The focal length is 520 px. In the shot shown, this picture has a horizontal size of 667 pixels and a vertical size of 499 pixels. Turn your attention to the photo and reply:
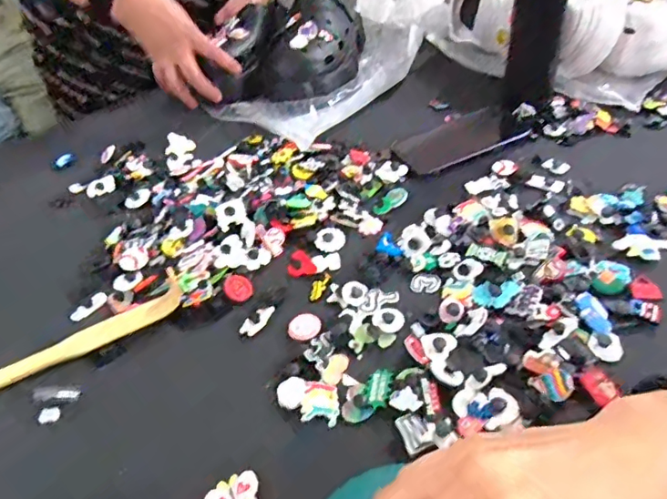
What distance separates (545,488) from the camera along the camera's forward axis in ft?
0.652

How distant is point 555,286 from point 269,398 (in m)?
0.259

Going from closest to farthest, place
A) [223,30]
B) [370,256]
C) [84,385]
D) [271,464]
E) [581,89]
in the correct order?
1. [271,464]
2. [84,385]
3. [370,256]
4. [581,89]
5. [223,30]

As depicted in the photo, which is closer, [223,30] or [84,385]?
[84,385]

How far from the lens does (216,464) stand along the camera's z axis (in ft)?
1.257

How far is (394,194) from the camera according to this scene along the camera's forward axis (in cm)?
57.0

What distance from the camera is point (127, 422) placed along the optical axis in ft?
1.346

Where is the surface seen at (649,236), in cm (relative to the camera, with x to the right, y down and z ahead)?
(29.6, -1.3, 48.0)

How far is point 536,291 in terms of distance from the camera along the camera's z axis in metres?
0.446

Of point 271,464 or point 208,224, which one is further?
point 208,224

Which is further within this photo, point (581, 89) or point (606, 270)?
point (581, 89)

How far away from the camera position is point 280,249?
1.734ft

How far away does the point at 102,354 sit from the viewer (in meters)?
0.451

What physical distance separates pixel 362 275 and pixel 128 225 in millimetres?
258

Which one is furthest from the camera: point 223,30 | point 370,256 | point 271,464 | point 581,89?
point 223,30

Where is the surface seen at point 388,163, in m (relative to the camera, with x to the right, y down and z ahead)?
(0.064, -0.100, 0.596)

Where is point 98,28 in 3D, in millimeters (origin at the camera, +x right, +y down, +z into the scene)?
(-359, -339, 798)

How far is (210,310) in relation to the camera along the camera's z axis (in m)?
0.476

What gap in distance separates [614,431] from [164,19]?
0.676 metres

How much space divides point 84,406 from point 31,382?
0.176 ft

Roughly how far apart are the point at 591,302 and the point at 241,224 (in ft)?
1.101

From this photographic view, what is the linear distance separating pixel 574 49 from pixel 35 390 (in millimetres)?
693

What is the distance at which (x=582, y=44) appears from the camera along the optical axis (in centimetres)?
64.2
